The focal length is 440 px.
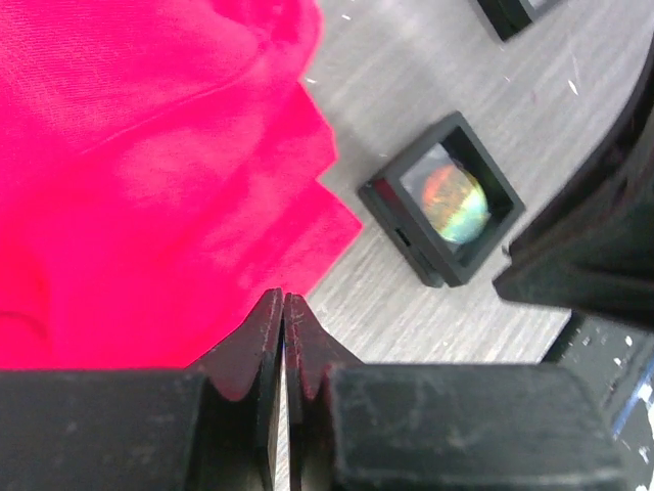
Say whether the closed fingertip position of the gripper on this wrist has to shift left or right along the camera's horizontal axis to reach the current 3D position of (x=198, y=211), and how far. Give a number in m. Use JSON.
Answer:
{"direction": "left", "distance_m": 0.033}

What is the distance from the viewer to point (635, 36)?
0.333m

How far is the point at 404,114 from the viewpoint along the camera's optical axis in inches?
10.08

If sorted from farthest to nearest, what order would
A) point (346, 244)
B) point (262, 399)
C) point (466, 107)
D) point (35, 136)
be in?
point (466, 107)
point (346, 244)
point (35, 136)
point (262, 399)

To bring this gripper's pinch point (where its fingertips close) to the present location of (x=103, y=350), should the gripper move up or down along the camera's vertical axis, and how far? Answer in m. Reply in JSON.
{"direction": "down", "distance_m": 0.024}

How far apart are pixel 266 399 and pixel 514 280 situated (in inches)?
5.65

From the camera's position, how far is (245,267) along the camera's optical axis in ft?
0.687

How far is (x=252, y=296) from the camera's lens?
0.210 m

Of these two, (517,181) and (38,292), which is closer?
(38,292)

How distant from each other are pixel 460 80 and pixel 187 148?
19.0 cm

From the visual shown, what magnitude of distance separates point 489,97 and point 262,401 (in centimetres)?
26.3

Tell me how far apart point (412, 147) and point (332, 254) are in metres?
0.075

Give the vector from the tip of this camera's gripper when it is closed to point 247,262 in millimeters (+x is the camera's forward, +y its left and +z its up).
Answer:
(61, 22, 11)

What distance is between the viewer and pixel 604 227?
15.1cm

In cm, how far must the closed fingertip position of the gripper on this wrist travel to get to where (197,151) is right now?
6.0

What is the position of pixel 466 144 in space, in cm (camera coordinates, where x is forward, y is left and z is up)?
(25.0, -7.6, 5.6)

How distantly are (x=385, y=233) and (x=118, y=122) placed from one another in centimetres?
15.4

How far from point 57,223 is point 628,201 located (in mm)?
179

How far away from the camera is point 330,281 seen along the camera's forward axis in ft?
0.760

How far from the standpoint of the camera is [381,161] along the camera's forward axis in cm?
24.8

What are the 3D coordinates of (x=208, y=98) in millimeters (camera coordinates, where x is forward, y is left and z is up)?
(142, 39, 48)

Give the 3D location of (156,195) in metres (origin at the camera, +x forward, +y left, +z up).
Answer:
(0.150, 0.060, 0.017)

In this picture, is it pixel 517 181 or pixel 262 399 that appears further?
pixel 517 181

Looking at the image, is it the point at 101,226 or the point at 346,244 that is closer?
the point at 101,226

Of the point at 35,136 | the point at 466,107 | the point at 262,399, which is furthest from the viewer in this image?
the point at 466,107

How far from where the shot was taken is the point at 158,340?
18.5cm

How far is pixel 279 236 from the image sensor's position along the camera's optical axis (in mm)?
217
